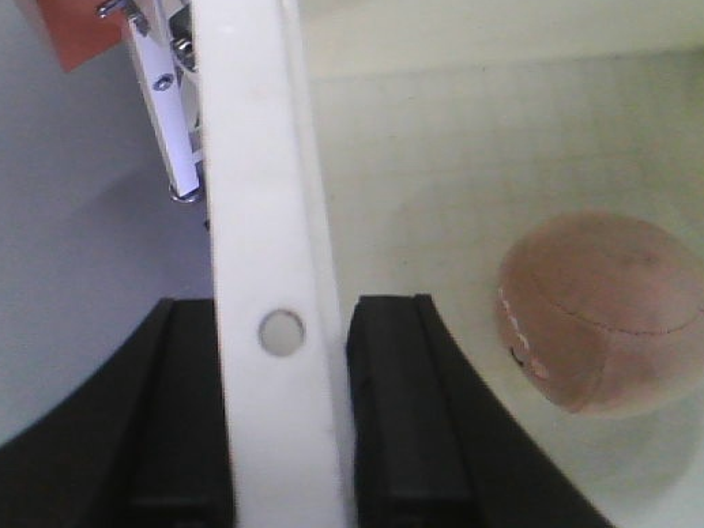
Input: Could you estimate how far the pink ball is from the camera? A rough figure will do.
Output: 26 cm
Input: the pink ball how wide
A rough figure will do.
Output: 8 cm
